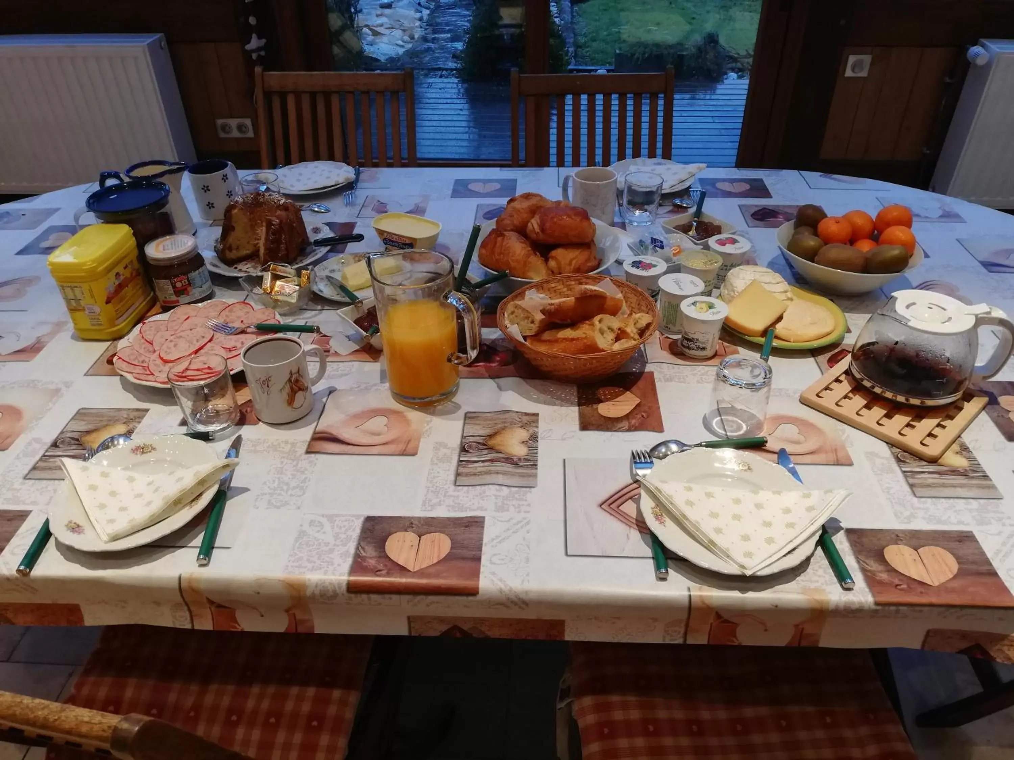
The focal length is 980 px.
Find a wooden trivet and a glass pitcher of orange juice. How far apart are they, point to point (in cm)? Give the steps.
Wooden trivet: pixel (892, 415), depth: about 120.2 cm
Glass pitcher of orange juice: pixel (421, 324), depth: about 121.3 cm
Gap across the image: about 58.9 cm
Depth gap = 121.3 - 120.2 = 1.1 cm
Total distance = sqrt(gap across the image^2 + depth gap^2) = sqrt(58.9^2 + 1.1^2) = 58.9 cm
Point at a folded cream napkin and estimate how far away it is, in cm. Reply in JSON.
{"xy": [744, 518], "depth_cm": 104.2}
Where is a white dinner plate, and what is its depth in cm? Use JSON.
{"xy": [720, 477], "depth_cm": 110.5}
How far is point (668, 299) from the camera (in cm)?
135.5
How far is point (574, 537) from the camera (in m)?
1.054
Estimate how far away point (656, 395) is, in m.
1.259
